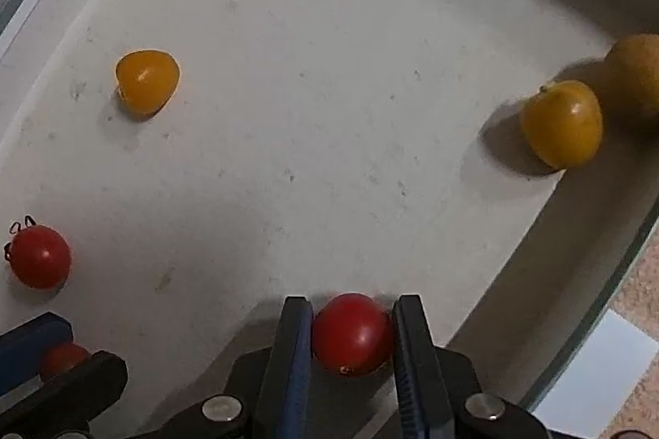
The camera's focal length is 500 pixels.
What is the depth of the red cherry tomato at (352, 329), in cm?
11.7
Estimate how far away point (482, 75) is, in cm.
13.6
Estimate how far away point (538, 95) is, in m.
0.117
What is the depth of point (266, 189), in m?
0.144
